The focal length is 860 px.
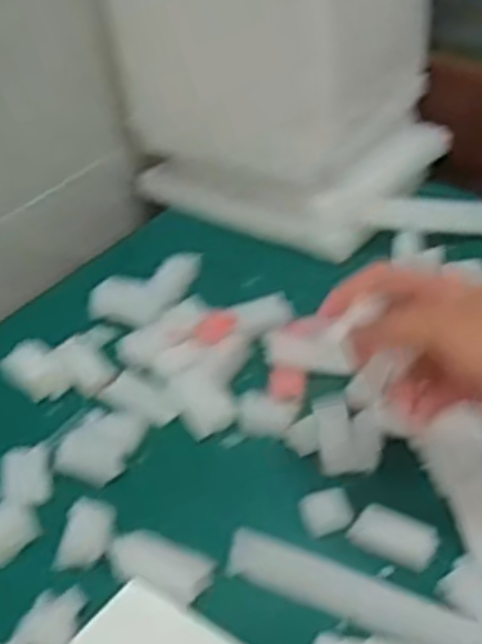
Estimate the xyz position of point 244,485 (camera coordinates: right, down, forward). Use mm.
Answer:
(2, 112, 581)

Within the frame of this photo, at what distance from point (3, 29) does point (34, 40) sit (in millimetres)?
28

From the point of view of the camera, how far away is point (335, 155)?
0.739 metres

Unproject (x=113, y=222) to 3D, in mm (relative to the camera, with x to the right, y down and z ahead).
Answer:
(-121, -95, 842)

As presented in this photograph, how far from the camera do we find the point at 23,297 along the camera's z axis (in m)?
0.784

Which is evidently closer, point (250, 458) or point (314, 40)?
point (250, 458)

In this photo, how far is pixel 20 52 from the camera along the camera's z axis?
2.416ft

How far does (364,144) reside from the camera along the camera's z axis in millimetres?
758

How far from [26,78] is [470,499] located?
0.501 meters

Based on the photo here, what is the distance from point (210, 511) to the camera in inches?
22.26

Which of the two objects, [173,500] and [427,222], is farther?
[427,222]

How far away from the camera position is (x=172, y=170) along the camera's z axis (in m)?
0.824

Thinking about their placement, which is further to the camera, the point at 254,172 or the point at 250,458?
the point at 254,172

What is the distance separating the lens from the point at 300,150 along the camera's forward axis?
0.736 m

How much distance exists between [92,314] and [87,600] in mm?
276

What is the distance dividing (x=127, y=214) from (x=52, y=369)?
23.6cm

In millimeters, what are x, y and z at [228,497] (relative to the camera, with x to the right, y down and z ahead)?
(-8, 119, 574)

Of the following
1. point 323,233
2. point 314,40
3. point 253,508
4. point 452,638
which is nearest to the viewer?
point 452,638

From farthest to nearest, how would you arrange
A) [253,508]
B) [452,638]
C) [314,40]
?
[314,40] > [253,508] > [452,638]

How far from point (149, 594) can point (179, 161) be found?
427 millimetres

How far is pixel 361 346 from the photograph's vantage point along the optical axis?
1.476ft

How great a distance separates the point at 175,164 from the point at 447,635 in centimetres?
50.4

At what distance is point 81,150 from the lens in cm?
80.1
